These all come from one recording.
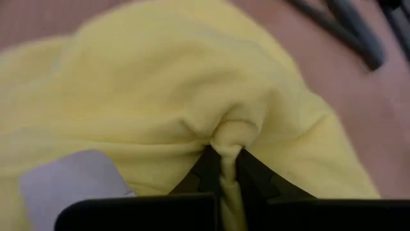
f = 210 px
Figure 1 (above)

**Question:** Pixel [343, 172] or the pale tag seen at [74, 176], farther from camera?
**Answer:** Pixel [343, 172].

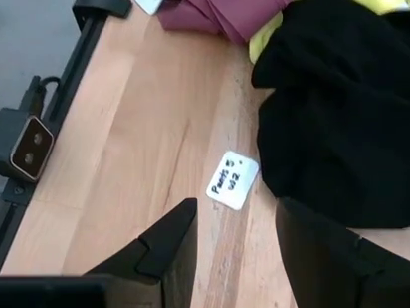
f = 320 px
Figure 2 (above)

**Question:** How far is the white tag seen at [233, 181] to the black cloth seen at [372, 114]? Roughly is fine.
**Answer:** 5 in.

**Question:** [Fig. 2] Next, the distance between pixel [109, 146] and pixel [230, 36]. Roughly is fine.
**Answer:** 6 in.

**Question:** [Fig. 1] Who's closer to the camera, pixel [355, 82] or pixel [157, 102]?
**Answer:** Pixel [157, 102].

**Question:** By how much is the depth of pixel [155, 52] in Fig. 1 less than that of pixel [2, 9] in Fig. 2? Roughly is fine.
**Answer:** 49 in.

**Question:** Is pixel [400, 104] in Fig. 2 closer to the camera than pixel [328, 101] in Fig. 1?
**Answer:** No.

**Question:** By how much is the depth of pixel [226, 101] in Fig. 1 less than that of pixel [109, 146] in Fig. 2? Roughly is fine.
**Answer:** 7 in.

